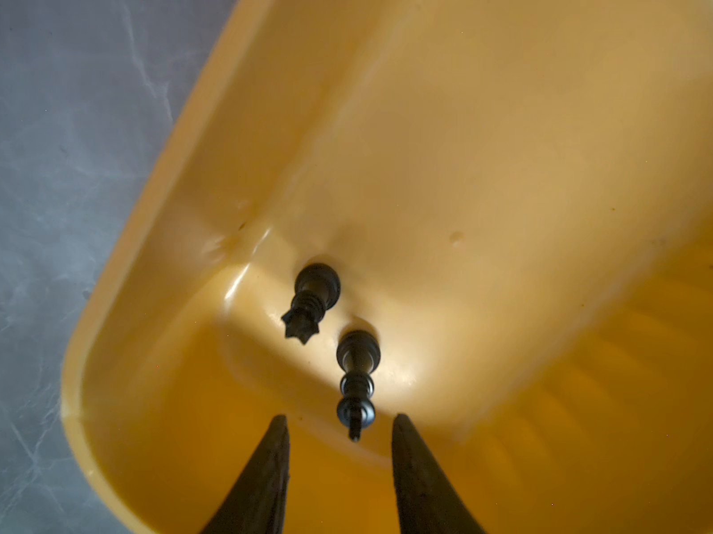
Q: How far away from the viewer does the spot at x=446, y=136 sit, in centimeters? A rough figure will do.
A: about 12 centimeters
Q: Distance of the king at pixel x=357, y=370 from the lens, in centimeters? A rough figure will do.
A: about 12 centimeters
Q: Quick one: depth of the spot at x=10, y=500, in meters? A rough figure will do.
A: about 0.17 meters
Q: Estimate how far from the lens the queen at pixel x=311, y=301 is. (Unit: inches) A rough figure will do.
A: about 4 inches
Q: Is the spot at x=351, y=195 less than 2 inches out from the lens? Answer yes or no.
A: no
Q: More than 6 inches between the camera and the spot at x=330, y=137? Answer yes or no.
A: no
